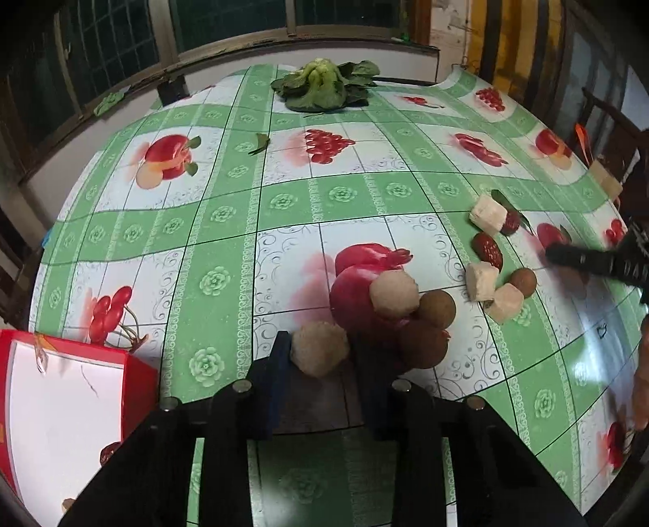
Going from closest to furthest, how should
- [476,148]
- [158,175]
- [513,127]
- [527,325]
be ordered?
[527,325] < [158,175] < [476,148] < [513,127]

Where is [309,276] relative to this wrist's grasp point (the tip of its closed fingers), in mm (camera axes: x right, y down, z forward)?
(-7, -34, 23)

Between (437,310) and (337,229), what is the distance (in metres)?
0.091

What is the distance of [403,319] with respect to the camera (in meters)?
0.128

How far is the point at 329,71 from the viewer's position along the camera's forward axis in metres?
0.290

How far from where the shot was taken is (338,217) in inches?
7.11

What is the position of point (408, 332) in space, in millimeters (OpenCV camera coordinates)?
(41, 27, 111)

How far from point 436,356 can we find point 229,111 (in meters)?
0.371

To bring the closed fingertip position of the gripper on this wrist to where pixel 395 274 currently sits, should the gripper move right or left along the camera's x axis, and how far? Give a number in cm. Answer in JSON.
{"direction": "right", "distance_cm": 3.9}

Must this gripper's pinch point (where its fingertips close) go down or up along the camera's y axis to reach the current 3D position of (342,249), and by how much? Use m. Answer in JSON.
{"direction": "up", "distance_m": 0.051}

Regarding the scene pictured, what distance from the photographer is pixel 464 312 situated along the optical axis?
13.4 cm

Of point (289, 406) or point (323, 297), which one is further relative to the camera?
point (323, 297)

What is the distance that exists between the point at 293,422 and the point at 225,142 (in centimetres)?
29.8

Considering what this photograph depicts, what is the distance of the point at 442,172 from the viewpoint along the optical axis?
0.708 feet

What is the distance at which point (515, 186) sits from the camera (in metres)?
0.210

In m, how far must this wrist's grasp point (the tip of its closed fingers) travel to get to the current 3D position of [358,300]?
0.032

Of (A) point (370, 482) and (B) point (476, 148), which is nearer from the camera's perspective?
(A) point (370, 482)

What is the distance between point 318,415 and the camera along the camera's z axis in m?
0.107

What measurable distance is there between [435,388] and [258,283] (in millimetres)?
119

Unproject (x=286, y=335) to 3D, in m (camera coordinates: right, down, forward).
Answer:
(-0.017, 0.029, 0.117)

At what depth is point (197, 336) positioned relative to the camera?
13.3 cm

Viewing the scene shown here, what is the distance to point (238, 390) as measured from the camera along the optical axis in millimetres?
75

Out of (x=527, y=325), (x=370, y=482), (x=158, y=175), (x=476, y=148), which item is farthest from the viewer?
(x=476, y=148)

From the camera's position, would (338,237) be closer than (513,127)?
Yes

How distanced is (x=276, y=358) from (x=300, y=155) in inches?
8.26

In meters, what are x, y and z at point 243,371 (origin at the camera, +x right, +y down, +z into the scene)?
(-0.042, 0.051, 0.121)

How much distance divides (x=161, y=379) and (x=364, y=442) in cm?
11.8
